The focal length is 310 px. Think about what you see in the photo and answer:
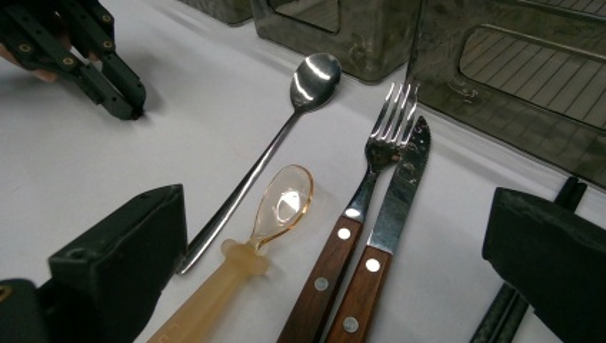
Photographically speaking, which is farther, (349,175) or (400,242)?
(349,175)

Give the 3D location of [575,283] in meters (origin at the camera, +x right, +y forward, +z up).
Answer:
(0.055, 0.062, -0.023)

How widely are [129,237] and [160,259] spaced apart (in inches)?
0.57

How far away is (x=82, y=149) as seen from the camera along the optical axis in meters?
0.224

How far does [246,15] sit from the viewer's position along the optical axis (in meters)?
0.331

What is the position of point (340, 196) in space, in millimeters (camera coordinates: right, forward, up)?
(21, 174, -14)

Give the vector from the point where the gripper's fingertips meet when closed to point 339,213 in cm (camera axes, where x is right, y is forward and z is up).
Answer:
(1.1, 5.5, -1.6)

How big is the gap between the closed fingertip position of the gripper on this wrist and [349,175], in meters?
0.073

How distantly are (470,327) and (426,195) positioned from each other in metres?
0.067

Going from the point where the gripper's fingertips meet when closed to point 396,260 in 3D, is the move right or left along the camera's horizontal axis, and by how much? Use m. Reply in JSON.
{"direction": "right", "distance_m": 0.036}

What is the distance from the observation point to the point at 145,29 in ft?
1.160

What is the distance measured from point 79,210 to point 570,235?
0.225 m

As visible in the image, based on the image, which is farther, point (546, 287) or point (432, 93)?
point (432, 93)

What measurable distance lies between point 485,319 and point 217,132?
18.7 cm

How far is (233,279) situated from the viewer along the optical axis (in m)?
0.139

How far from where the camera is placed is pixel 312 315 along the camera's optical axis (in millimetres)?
126

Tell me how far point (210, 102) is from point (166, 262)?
0.190 meters

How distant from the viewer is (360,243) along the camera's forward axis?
154 mm

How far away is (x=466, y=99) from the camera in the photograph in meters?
0.186

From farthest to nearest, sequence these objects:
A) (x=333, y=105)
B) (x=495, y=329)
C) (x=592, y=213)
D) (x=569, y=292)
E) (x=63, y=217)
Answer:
(x=333, y=105), (x=63, y=217), (x=592, y=213), (x=495, y=329), (x=569, y=292)

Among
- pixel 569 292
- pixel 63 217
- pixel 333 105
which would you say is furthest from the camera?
pixel 333 105

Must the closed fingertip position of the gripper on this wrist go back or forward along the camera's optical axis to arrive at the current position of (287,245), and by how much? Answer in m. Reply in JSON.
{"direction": "forward", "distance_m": 0.046}

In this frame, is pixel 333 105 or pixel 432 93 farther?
pixel 333 105

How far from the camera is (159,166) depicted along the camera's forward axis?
0.203 meters

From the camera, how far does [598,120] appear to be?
18.9 cm

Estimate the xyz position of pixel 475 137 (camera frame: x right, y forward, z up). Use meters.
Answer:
(0.108, 0.193, 0.021)

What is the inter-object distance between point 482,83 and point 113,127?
10.02 inches
